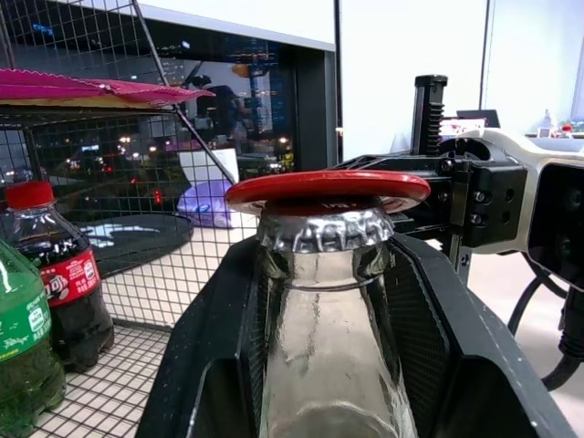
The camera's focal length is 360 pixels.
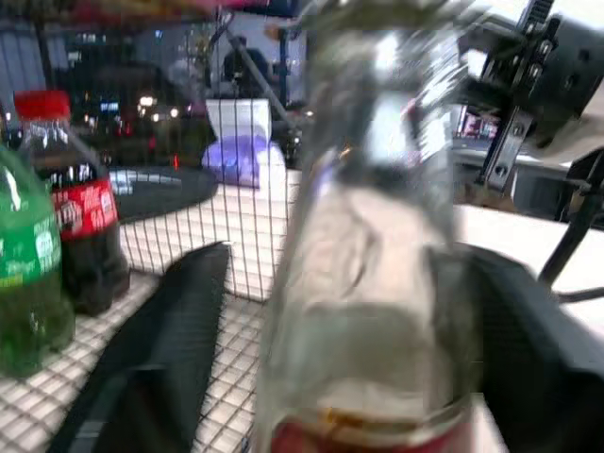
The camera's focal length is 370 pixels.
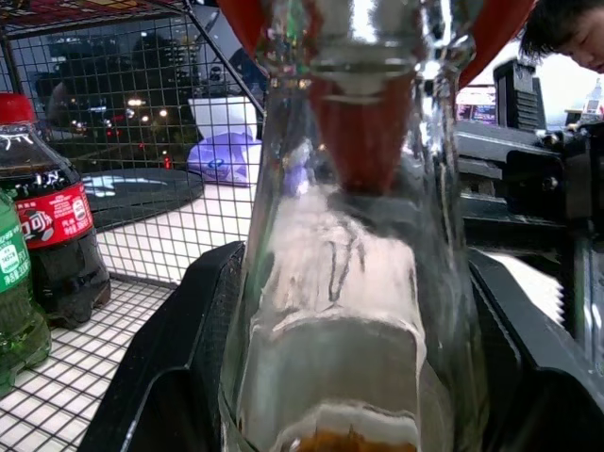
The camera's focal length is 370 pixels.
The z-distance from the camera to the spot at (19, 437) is 18.6 cm.
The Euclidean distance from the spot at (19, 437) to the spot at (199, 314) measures 19.5 cm.
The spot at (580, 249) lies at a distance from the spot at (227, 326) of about 9.8 cm.
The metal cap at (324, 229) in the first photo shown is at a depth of 6.4 cm.
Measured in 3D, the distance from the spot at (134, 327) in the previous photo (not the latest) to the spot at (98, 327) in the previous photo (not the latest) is 24.2 cm.
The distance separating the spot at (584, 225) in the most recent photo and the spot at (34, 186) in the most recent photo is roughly 27.7 cm.
